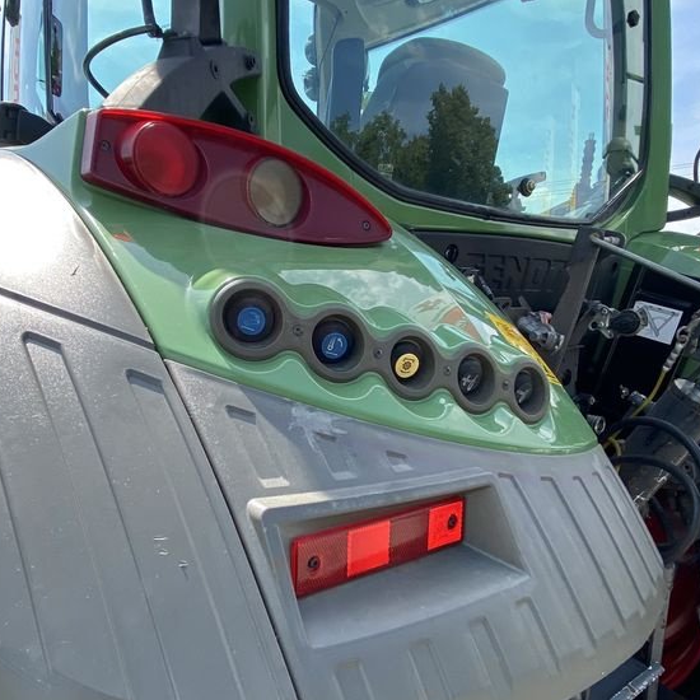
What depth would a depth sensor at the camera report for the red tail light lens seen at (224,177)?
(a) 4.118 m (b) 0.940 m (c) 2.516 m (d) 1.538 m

b

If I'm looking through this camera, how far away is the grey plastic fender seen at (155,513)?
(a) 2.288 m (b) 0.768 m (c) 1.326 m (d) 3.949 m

b

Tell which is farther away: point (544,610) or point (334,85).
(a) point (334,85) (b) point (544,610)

a

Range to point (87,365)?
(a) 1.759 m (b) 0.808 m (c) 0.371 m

b

